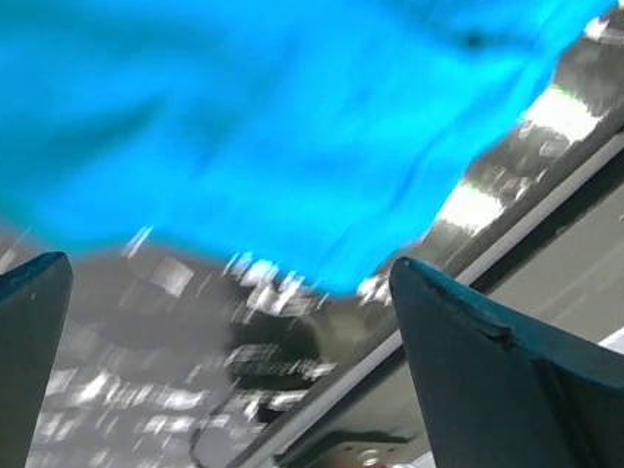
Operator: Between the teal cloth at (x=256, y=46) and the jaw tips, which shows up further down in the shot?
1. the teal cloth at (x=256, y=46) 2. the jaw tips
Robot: 2
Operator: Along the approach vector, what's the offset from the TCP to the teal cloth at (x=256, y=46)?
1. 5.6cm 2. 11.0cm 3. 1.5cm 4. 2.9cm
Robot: 1
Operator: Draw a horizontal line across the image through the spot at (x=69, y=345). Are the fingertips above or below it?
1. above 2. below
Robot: 1
